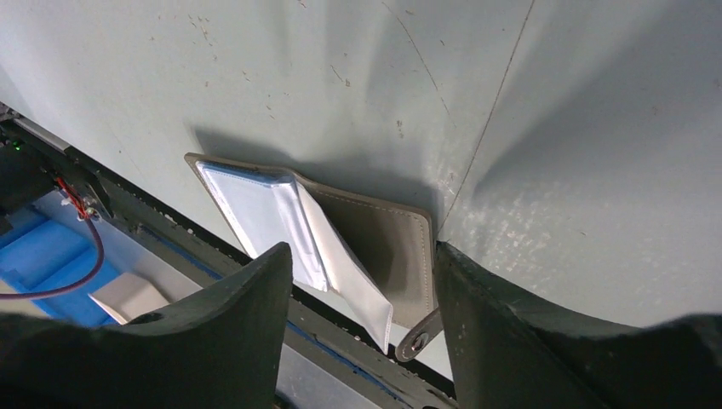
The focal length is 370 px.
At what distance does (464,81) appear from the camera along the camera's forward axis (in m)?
0.116

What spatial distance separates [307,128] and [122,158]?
230mm

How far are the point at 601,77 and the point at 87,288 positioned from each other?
772mm

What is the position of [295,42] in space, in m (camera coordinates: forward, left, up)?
(0.140, 0.027, 0.063)

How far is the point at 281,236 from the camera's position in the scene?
232 millimetres

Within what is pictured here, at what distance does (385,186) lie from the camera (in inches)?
6.52

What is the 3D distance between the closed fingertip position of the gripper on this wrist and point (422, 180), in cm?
3.7

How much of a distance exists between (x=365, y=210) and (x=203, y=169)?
107mm

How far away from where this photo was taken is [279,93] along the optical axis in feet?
0.532

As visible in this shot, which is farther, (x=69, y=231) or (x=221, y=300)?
(x=69, y=231)

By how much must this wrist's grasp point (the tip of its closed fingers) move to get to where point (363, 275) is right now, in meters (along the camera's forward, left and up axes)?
(0.050, 0.000, -0.021)

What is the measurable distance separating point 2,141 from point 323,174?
43.0cm

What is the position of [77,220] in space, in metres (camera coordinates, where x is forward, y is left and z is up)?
(0.574, 0.454, -0.022)

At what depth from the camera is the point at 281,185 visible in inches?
7.56

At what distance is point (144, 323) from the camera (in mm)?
67

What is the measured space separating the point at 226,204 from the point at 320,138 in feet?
0.336

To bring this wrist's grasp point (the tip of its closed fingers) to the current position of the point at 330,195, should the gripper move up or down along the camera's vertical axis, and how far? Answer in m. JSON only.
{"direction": "up", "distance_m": 0.022}

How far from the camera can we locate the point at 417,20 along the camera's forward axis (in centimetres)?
11.2

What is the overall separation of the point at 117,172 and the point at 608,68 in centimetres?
38.4

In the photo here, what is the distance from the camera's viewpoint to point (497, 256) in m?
0.158

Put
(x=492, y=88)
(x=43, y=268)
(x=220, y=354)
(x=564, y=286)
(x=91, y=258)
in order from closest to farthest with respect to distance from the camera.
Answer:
(x=220, y=354) → (x=492, y=88) → (x=564, y=286) → (x=43, y=268) → (x=91, y=258)

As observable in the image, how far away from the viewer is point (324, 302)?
0.284 metres

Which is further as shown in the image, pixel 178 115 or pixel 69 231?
pixel 69 231

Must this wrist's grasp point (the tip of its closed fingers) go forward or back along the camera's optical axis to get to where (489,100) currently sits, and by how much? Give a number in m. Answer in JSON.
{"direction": "back", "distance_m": 0.033}

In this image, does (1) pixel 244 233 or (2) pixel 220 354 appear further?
(1) pixel 244 233

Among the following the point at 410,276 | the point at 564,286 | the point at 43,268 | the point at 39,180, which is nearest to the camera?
the point at 564,286

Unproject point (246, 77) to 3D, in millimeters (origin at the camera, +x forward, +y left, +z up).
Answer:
(166, 54, 59)
